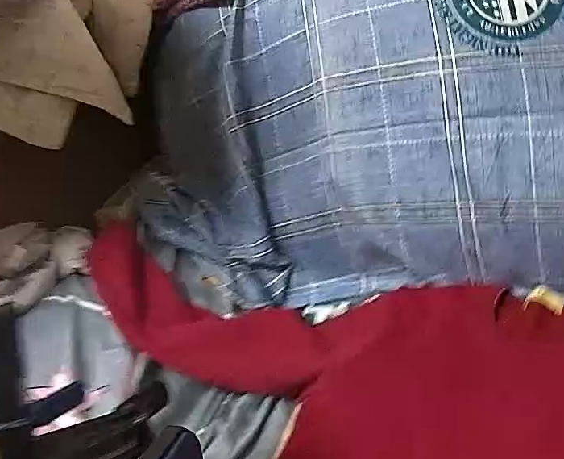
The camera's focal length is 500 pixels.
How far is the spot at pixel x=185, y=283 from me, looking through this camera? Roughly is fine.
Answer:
Estimated at 62 cm.
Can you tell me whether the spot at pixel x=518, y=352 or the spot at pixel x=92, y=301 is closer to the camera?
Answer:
Going with the spot at pixel x=518, y=352.
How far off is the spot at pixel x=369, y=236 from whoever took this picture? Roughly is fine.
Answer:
Depth: 54 cm.
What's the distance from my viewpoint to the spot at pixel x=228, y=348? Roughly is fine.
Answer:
It's roughly 50 cm from the lens.
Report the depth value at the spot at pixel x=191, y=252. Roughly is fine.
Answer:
Its depth is about 64 cm.
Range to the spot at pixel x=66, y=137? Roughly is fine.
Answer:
The spot at pixel x=66, y=137 sits about 64 cm away.
